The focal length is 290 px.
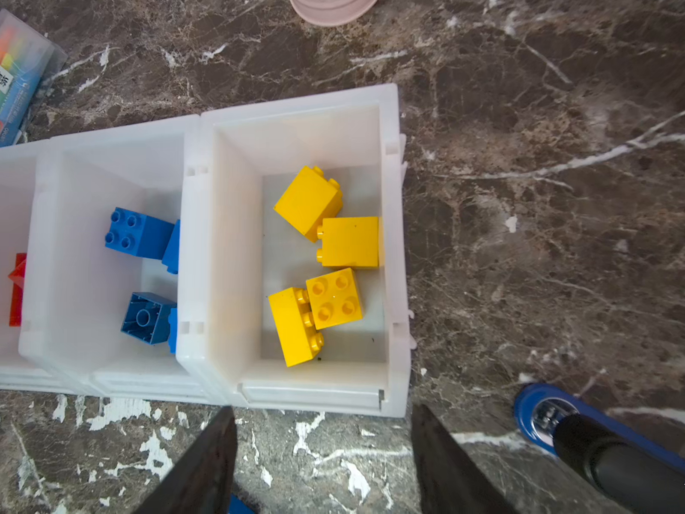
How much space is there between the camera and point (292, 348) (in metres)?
0.20

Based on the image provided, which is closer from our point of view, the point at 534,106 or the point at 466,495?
the point at 466,495

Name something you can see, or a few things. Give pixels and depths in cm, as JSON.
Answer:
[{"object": "yellow bin", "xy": [299, 133], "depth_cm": 18.2}]

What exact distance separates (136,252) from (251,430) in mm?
161

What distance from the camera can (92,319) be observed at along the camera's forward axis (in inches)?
8.15

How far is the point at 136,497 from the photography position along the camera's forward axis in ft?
0.77

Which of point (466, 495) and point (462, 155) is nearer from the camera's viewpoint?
point (466, 495)

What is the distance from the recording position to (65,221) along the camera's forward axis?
19.0 cm

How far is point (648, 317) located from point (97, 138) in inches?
15.02

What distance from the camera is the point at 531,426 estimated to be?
0.20m

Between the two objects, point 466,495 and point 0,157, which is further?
point 0,157

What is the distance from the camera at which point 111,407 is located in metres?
0.25

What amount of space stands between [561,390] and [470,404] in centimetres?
5.6

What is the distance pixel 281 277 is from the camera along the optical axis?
23.5 cm

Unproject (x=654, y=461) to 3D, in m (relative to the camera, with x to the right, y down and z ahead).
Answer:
(0.144, 0.088, 0.143)

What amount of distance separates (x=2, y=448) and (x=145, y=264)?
229mm

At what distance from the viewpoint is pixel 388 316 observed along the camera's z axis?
14.8 cm

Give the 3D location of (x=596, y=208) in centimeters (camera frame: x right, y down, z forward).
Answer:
(17.5, -3.1, 21.2)
